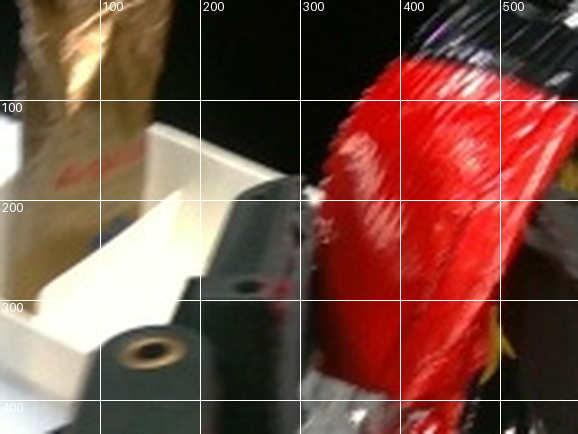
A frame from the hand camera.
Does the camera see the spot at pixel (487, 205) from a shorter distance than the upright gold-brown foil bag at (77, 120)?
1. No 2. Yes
2. Yes
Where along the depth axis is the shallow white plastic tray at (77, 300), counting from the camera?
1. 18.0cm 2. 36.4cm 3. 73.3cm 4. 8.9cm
2. 36.4cm
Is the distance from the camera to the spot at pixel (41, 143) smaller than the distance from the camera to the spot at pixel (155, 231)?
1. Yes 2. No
1. Yes
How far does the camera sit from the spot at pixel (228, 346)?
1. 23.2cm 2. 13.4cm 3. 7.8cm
3. 7.8cm
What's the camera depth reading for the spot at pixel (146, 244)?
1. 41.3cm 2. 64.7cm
1. 41.3cm
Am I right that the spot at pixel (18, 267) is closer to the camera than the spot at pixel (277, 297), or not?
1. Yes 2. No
2. No
